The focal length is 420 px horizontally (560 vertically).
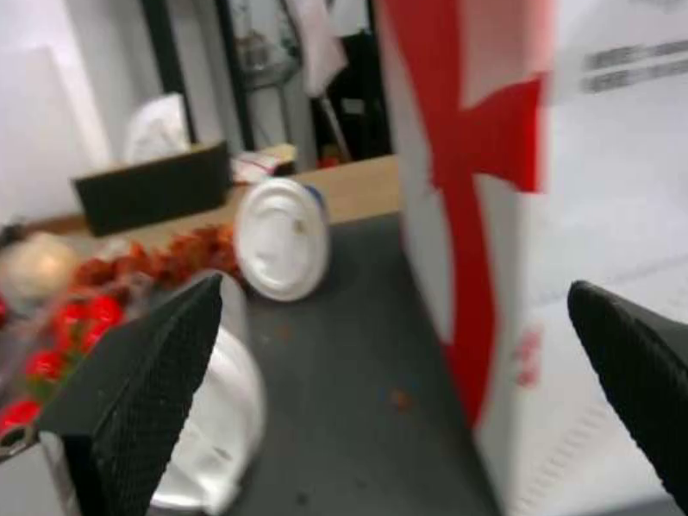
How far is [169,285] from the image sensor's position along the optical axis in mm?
494

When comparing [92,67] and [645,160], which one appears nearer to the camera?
[645,160]

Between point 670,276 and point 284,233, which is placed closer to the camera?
point 670,276

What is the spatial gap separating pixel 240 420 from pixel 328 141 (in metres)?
2.678

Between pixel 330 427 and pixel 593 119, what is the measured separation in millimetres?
208

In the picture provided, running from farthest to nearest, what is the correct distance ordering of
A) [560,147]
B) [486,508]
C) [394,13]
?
1. [394,13]
2. [486,508]
3. [560,147]

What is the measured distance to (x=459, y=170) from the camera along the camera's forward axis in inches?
7.70

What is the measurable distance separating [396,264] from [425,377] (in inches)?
6.01

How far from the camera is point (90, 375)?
3.24 inches

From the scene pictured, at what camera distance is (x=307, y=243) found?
39.9 cm

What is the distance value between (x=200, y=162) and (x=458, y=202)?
1.889 ft

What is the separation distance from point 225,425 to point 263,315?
180 millimetres

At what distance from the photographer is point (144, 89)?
0.910 m

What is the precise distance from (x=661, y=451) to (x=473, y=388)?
0.142 metres

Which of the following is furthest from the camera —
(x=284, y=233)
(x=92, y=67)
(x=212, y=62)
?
(x=212, y=62)

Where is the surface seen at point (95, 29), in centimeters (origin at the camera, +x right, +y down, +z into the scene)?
(-44.8, -30.9, 78.0)

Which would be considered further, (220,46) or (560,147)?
(220,46)

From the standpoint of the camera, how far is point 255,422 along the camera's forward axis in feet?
0.822

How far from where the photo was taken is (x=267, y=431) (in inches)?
11.52

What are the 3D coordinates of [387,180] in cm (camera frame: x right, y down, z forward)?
(7.0, -9.2, 67.5)

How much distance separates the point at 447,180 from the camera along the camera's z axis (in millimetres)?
211

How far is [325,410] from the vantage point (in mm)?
296

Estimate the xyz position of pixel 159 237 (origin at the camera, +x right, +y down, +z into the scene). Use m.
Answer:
(-0.285, -0.023, 0.664)
